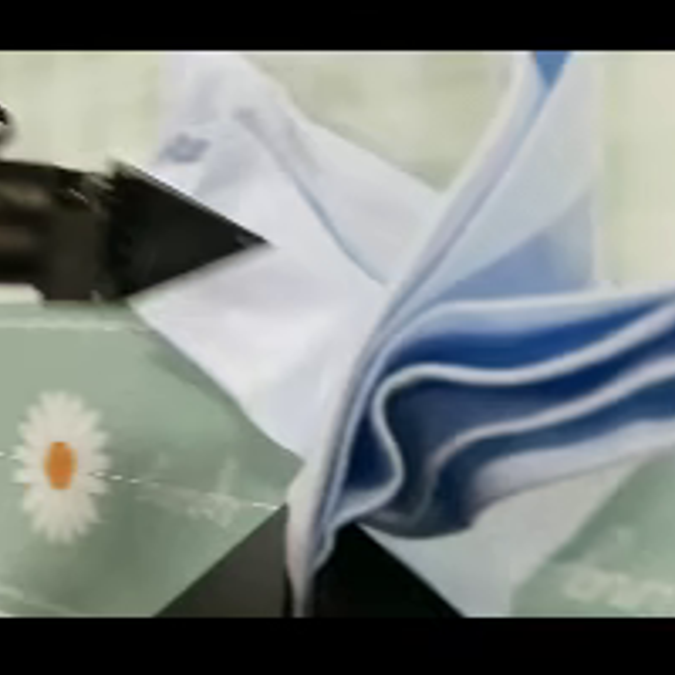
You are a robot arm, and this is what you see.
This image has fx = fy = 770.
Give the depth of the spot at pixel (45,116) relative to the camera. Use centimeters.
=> 64.0
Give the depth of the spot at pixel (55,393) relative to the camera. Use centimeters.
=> 59.1
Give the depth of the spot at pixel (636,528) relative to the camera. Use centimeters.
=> 36.2
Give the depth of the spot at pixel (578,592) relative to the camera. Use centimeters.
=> 37.1
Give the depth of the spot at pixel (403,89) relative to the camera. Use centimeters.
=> 45.5
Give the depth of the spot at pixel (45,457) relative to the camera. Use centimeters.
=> 59.1
